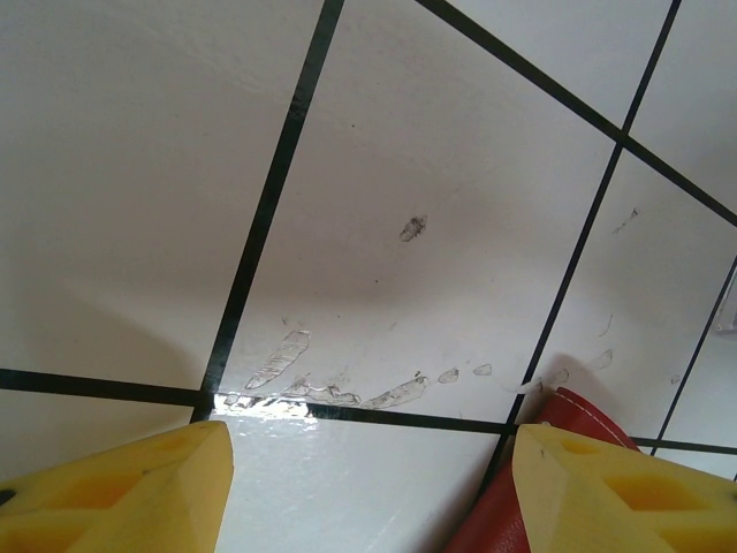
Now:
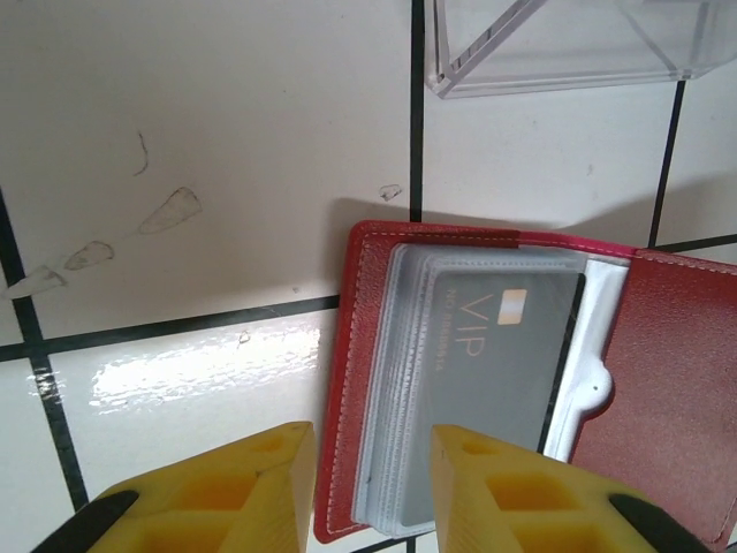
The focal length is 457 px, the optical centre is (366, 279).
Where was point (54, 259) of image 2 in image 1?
[546, 374]
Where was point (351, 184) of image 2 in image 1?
[664, 370]
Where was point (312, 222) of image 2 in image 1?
[642, 387]
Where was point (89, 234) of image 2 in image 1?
[566, 364]
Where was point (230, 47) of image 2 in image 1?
[661, 281]
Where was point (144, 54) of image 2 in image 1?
[634, 274]
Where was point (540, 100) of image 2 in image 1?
out of view
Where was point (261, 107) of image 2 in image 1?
[656, 316]
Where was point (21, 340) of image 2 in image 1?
[505, 421]
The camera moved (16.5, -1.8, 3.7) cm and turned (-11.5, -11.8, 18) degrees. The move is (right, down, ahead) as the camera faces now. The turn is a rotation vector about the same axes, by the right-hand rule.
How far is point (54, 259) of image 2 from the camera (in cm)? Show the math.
Match in image 1: (546, 374)
Lens distortion: small
Corrected for the turn = (546, 374) rotated by (11.5, 11.8, -18) degrees = (671, 206)
Parallax in x = 671 - 54 = 617 px
Pixels from centre = 671 - 366 = 305 px
Depth = (focal length * move right - pixels from centre * move ahead) / parallax = (457 * 16.5 - 305 * 3.7) / 617 = (7540.5 - 1128.5) / 617 = 6412 / 617 = 10.4 cm
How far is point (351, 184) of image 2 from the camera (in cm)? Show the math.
Match in image 1: (664, 370)
Lens distortion: small
Corrected for the turn = (664, 370) rotated by (11.5, 11.8, -18) degrees = (822, 156)
Parallax in x = 822 - 351 = 471 px
Pixels from centre = 822 - 366 = 456 px
Depth = (focal length * move right - pixels from centre * move ahead) / parallax = (457 * 16.5 - 456 * 3.7) / 471 = (7540.5 - 1687.2) / 471 = 5853.3 / 471 = 12.4 cm
